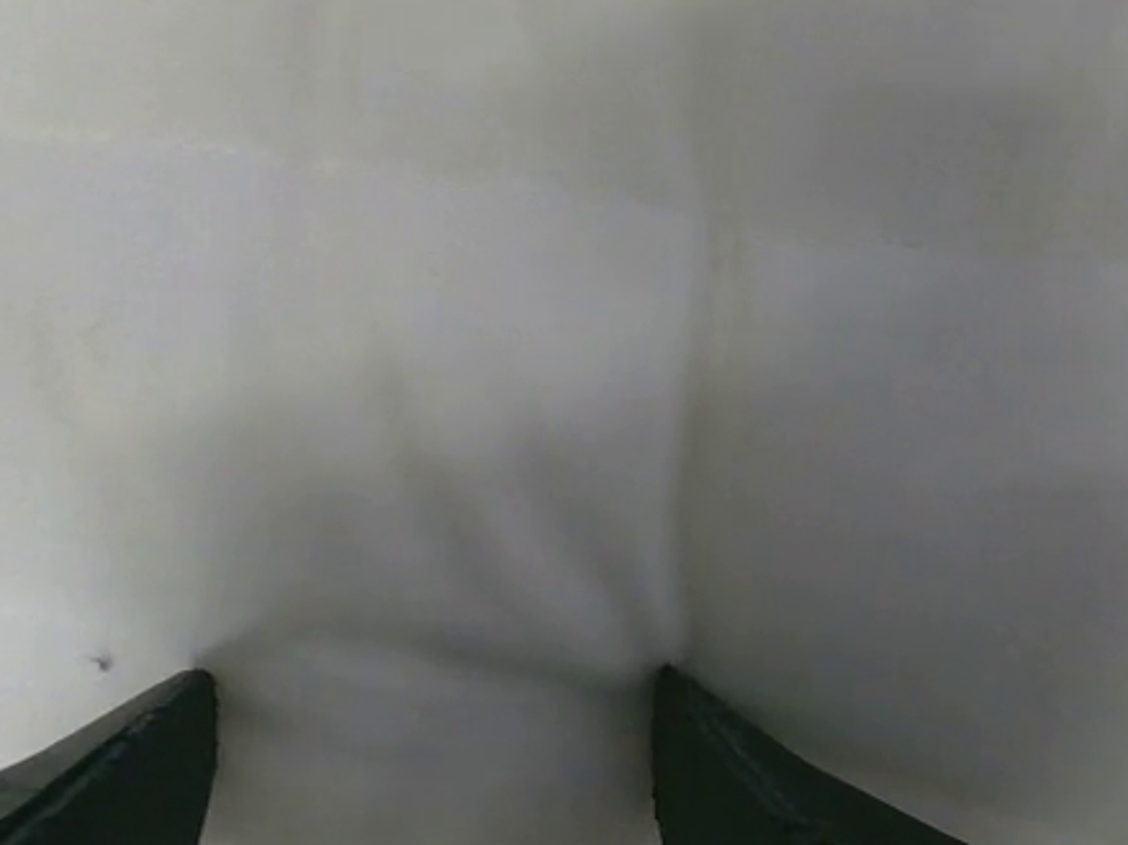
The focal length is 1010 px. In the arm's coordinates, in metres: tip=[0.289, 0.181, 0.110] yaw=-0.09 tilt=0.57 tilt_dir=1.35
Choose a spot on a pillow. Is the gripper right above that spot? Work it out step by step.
Pillow: pixel (394, 324)
Going straight down, the gripper lands at: (429, 700)
Offset right in the picture ≈ -0.004 m
Offset up in the picture ≈ 0.054 m
Picture right, in the arm's axes = (cos(yaw), sin(yaw)) = (cos(-0.09), sin(-0.09)) = (0.996, -0.090)
Picture up, in the arm's axes = (-sin(yaw), cos(yaw)) = (0.090, 0.996)
Move = offset right × picture right + offset up × picture up = -0.004 × (0.996, -0.090) + 0.054 × (0.090, 0.996) = (0.001, 0.054) m
Target = tip + move = (0.289, 0.181) + (0.001, 0.054) = (0.290, 0.235) m
Distance to move = √(0.001² + 0.054²) = 0.054 m
Lined up (within 0.02 m)? 0.054 ≥ 0.02, so no
